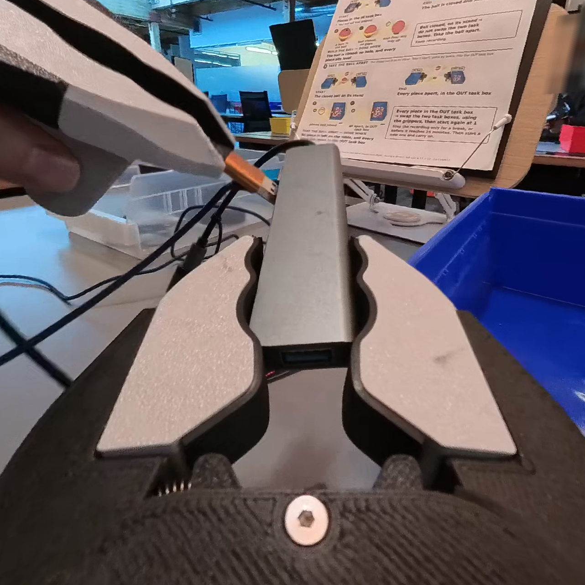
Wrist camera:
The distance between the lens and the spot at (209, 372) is 7.8 cm.
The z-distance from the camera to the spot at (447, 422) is 6.8 cm.
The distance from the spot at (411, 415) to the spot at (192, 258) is 29.0 cm.
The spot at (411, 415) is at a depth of 6.9 cm.
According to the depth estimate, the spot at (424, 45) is 45.5 cm from the camera.
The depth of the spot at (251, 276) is 10.5 cm.
